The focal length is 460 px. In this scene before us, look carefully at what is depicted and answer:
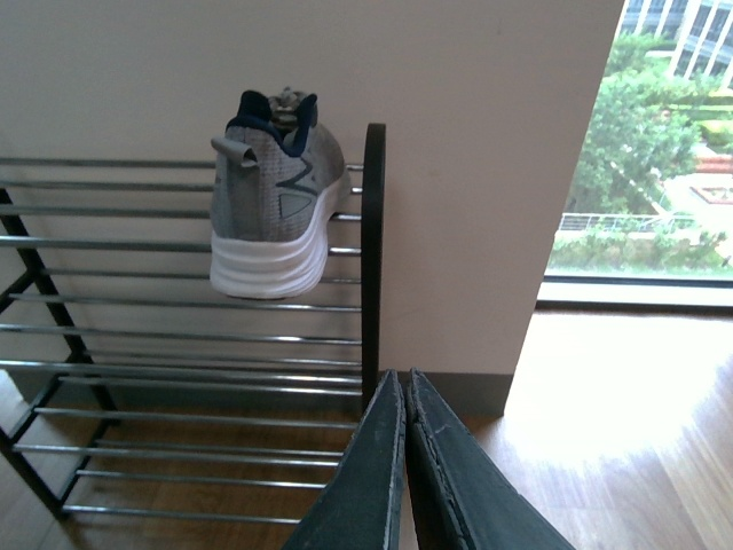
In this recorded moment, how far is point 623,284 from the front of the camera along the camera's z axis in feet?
3.903

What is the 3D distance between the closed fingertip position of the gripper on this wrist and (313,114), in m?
0.283

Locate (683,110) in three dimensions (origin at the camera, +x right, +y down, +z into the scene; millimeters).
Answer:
(648, -348, 925)

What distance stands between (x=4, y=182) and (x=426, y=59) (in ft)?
1.690

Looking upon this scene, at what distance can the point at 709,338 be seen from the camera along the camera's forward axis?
3.452 feet

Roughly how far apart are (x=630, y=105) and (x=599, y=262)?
408mm

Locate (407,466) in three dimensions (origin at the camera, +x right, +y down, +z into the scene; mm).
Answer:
(8, 35, 86)

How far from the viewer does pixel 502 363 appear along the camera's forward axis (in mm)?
764

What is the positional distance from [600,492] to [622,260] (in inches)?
25.17

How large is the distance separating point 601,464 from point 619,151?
0.647 meters

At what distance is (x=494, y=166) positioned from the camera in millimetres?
543

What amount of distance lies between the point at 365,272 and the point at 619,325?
0.954 metres

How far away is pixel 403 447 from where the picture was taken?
0.257ft

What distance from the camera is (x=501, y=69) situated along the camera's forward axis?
481 millimetres

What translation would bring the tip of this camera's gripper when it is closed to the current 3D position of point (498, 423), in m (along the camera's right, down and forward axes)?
(0.240, 0.246, 0.755)

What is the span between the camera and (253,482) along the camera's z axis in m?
0.738

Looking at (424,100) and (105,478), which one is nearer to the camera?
(424,100)

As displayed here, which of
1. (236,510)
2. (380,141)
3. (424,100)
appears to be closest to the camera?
(380,141)

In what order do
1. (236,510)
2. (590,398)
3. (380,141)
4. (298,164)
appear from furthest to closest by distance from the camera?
1. (590,398)
2. (236,510)
3. (380,141)
4. (298,164)

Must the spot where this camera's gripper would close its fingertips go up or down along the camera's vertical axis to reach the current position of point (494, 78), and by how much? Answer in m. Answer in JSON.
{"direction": "up", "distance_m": 0.239}

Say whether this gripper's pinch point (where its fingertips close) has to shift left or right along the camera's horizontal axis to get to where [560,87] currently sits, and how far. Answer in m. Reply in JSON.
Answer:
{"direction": "right", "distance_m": 0.199}

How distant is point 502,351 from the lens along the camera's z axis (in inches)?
29.22

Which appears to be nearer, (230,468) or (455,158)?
(455,158)

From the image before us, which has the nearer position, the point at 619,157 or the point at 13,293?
the point at 13,293

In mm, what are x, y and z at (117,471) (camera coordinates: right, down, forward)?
(-417, 320, 756)

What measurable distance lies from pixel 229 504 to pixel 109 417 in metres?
0.246

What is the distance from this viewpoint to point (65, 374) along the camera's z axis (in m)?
0.726
